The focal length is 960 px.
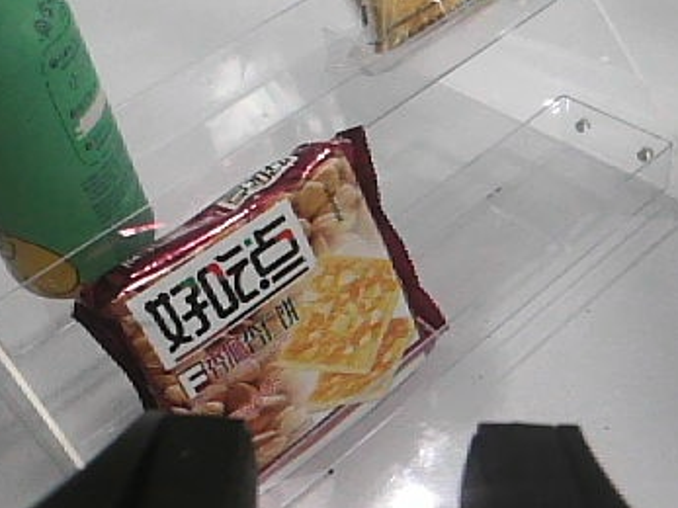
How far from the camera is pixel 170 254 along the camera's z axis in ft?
1.266

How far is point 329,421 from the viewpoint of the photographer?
444mm

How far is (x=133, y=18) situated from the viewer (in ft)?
2.595

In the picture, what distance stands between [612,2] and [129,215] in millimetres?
438

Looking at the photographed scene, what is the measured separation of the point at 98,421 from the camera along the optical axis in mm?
499

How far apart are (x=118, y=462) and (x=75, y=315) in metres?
0.293

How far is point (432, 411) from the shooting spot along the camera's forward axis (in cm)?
46.4

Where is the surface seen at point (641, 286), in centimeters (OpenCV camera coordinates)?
(15.8, 1.7, 49.7)

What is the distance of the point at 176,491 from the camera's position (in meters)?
0.098

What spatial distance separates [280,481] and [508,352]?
0.431 feet

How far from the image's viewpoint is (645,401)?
1.465ft

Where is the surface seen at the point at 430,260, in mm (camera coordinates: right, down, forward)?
(52, 4, 538)

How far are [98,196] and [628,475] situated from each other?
25.7cm

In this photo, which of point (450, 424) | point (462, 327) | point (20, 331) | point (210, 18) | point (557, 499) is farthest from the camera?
point (210, 18)

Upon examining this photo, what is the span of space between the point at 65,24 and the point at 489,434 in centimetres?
29.2

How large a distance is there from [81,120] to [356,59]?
163 millimetres

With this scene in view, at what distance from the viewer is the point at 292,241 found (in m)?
0.406

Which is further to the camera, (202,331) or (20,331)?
(20,331)

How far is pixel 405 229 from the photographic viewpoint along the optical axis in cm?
56.0

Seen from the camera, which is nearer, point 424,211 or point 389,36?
point 389,36

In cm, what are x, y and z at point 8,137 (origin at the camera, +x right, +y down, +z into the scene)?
(-12.1, -4.3, 35.7)

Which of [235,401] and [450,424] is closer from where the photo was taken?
[235,401]

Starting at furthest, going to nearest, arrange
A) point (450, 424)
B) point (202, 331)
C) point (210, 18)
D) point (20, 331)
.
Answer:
point (210, 18) → point (20, 331) → point (450, 424) → point (202, 331)
